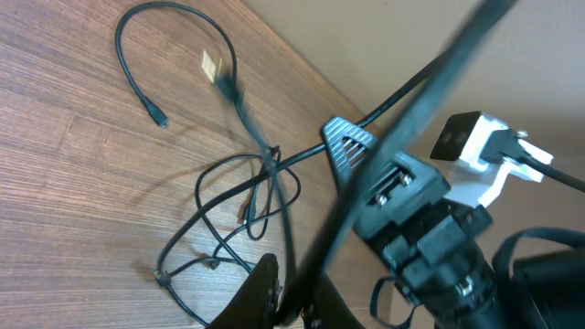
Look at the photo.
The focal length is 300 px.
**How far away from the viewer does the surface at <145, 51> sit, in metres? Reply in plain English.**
About 0.378m.

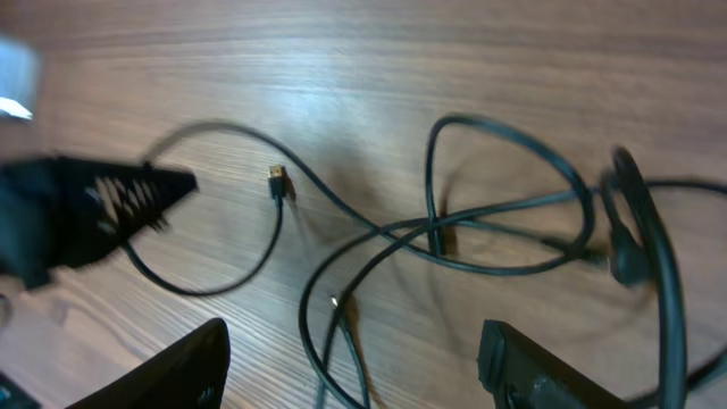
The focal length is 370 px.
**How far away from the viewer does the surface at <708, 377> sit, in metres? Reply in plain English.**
About 0.222m.

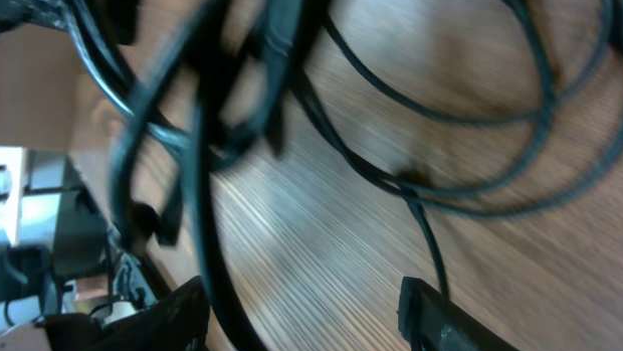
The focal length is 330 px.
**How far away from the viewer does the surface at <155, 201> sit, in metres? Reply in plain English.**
About 0.487m.

